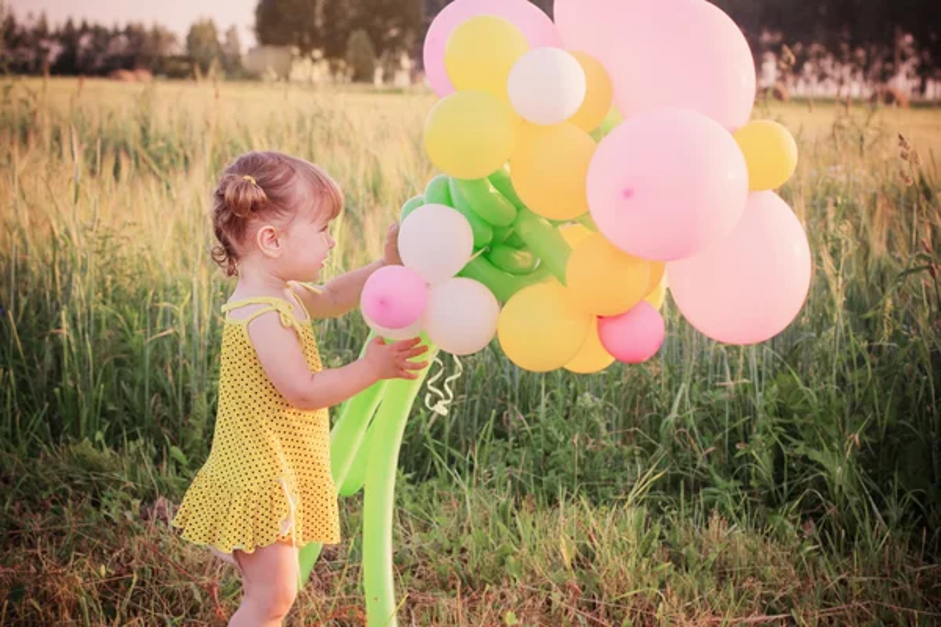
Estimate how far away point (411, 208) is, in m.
1.82
